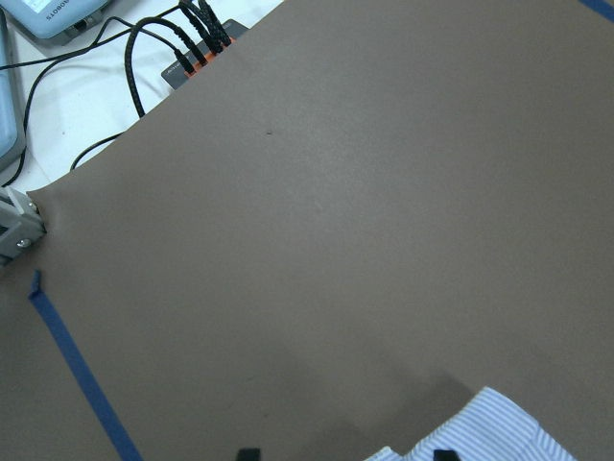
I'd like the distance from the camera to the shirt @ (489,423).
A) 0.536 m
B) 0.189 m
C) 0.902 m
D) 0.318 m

B

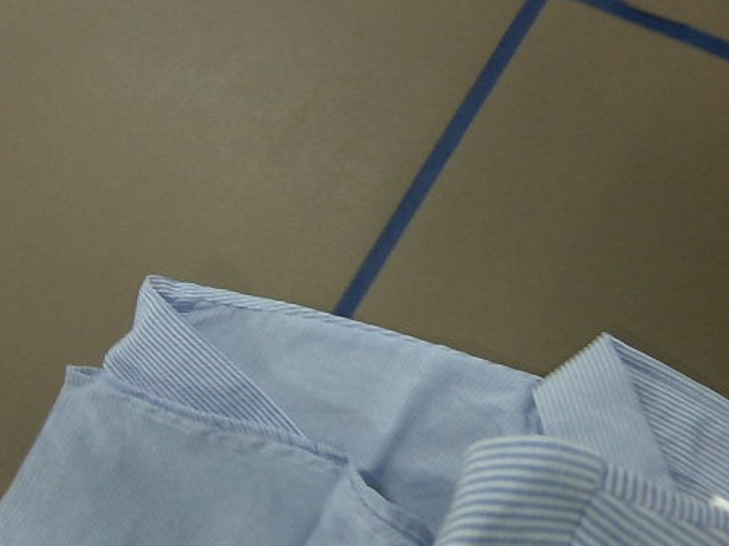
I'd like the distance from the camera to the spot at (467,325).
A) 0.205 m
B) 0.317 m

B

